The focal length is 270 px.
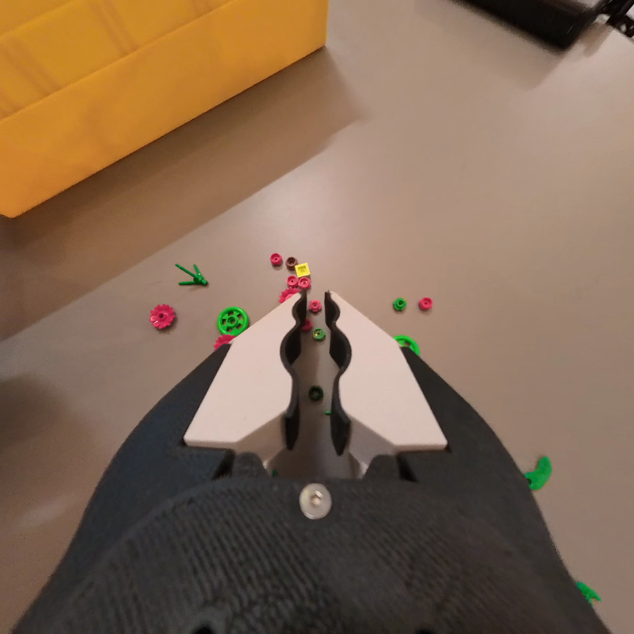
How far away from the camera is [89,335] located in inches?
6.55

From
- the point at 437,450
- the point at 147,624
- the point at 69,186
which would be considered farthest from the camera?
the point at 69,186

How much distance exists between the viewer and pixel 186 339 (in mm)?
162

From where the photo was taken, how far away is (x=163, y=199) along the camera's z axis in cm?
18.5

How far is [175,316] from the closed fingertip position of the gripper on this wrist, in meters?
0.09

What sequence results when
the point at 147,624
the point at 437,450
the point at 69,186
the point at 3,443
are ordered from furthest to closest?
the point at 69,186, the point at 3,443, the point at 437,450, the point at 147,624

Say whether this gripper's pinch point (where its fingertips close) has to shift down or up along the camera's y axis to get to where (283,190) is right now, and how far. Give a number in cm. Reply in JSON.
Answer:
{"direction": "up", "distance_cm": 7.3}

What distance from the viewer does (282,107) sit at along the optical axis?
198 millimetres

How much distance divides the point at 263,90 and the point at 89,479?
28.1cm

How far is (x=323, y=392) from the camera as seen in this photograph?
151 millimetres

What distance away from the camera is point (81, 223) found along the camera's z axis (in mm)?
185

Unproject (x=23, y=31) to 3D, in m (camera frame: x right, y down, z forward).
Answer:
(-0.132, -0.128, 0.119)

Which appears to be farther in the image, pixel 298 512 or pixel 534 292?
pixel 534 292

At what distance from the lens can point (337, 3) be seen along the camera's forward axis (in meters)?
0.22

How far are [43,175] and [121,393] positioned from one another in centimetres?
15.2

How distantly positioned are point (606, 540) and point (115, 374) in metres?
0.27

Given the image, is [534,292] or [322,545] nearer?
[322,545]

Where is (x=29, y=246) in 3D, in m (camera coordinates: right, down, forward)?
(-0.198, -0.048, 0.183)

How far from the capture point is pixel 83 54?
13.7 cm

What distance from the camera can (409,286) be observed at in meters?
0.16

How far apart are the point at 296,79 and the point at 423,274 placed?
17.9 centimetres

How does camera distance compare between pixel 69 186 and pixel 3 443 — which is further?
pixel 69 186

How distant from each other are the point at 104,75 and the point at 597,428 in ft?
1.08

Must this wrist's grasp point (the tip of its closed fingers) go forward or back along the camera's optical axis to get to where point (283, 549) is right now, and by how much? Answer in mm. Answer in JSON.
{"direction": "back", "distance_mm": 109}

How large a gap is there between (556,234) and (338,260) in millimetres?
135

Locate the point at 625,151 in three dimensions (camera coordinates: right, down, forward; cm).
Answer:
(20.1, -10.8, 17.4)

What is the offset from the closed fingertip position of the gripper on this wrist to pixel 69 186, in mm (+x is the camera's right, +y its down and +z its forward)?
(-176, -79, 37)
